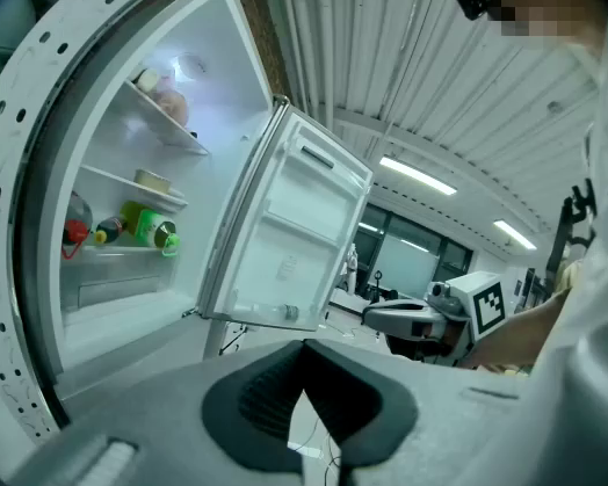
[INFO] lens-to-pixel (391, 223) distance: 3845 mm
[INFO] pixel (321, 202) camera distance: 660 mm
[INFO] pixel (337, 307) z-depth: 3603 mm
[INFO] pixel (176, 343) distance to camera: 411 mm
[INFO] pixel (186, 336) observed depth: 455 mm
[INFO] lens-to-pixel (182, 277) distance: 542 mm
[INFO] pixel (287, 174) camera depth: 584 mm
